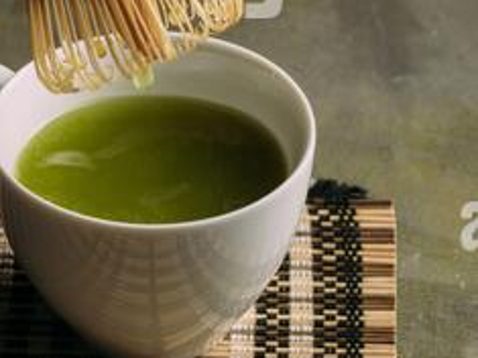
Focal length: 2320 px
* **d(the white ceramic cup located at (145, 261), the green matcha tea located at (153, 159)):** 5 centimeters
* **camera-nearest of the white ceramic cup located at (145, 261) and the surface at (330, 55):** the white ceramic cup located at (145, 261)
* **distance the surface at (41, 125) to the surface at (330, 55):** 19 centimeters
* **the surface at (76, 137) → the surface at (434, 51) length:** 21 centimeters
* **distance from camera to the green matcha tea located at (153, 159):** 64 centimeters
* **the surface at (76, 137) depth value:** 65 centimeters
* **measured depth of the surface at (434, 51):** 82 centimeters
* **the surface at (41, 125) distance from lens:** 65 centimeters
